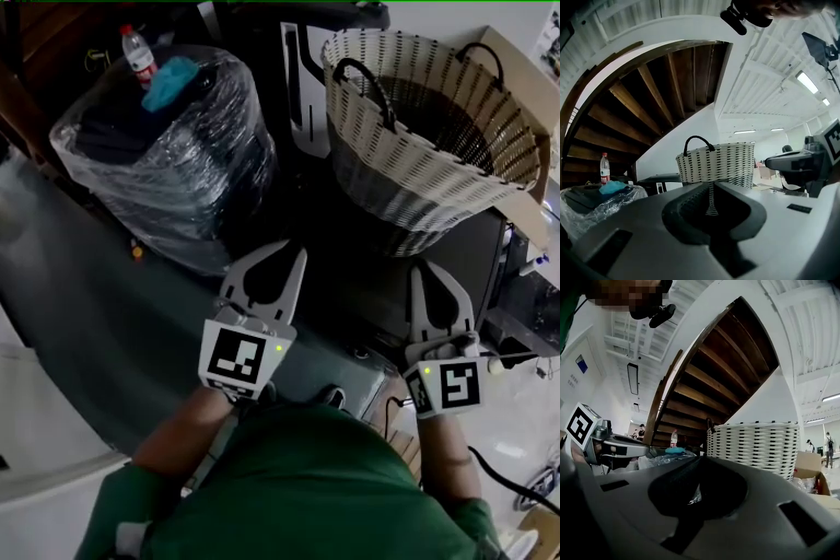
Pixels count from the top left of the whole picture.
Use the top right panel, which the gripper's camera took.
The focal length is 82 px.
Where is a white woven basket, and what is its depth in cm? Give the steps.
Pixel: (719, 163)
Edge pixels: (713, 181), (716, 145)
Apparent size = sqrt((716 - 713)^2 + (181 - 145)^2) = 36 px
Real size ≈ 13.7 cm
Distance = focal length * real size / apparent size = 82 * 13.7 / 36 = 31.2 cm
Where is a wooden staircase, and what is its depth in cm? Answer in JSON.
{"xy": [645, 104], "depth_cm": 79.0}
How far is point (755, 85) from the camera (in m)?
1.51
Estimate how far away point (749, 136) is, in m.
4.92
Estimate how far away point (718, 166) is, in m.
0.30
